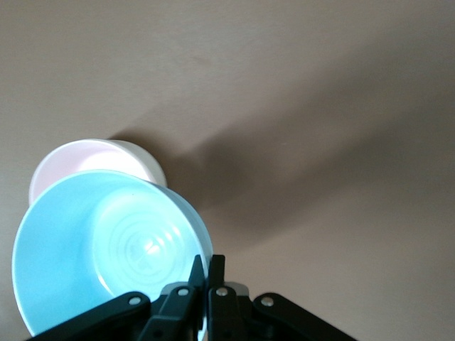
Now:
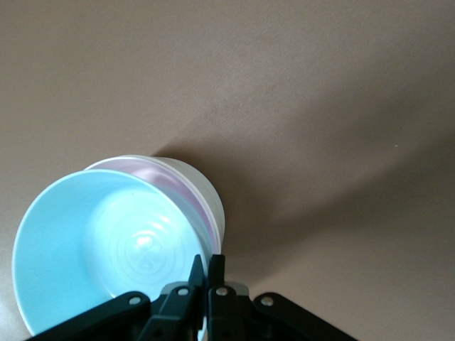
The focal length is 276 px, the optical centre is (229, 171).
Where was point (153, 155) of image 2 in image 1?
[109, 138]
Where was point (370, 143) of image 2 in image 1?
[268, 140]
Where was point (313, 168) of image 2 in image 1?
[231, 155]
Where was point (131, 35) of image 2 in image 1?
[95, 39]
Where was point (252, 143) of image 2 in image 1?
[188, 134]
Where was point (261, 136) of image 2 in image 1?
[195, 130]
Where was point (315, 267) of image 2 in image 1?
[230, 224]
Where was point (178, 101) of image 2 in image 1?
[133, 97]
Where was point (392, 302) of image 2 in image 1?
[279, 247]
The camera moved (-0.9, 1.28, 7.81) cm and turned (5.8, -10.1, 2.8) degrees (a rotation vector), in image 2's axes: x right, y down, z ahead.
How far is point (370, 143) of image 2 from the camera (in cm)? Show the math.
Same point in image 1: (268, 140)
Lens distortion: small
Corrected for the turn = (268, 140) rotated by (-5.8, 10.1, -2.8) degrees = (318, 164)
Shift in x = 318 − 370 = -52 px
Pixels from centre = 318 − 229 = 89 px
Depth = (focal length × move right − pixels from centre × move ahead) / shift = (276 × (-0.9) − 89 × 7.81) / (-52) = (-248.4 − 695.09) / (-52) = -943.49 / (-52) = 18.1 cm
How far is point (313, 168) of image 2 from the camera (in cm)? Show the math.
Same point in image 1: (231, 155)
Lens distortion: small
Corrected for the turn = (231, 155) rotated by (-5.8, 10.1, -2.8) degrees = (280, 182)
Shift in x = 280 − 313 = -33 px
Pixels from centre = 280 − 229 = 51 px
Depth = (focal length × move right − pixels from centre × move ahead) / shift = (276 × (-0.9) − 51 × 7.81) / (-33) = (-248.4 − 398.31) / (-33) = -646.71 / (-33) = 19.6 cm
